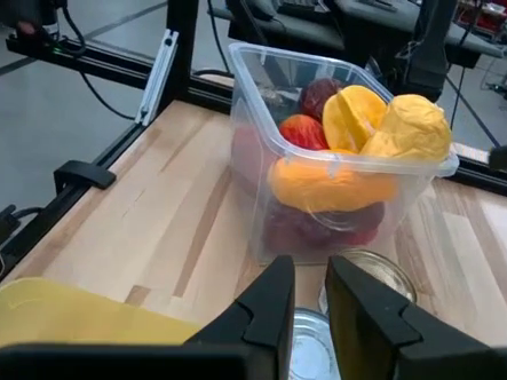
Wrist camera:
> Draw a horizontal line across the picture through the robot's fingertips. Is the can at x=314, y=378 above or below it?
Below.
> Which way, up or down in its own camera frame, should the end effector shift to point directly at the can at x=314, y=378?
Down.
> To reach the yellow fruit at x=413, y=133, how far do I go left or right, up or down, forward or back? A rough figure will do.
Right: 10 cm, up: 1 cm and forward: 20 cm.
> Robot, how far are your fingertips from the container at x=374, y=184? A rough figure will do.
Approx. 23 cm.
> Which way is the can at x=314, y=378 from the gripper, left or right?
Right.
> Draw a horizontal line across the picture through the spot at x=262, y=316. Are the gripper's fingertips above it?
Yes.
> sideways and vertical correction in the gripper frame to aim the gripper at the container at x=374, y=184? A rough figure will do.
Right: 7 cm and down: 4 cm.
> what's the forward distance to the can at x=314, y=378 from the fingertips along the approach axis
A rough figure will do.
Approx. 12 cm.
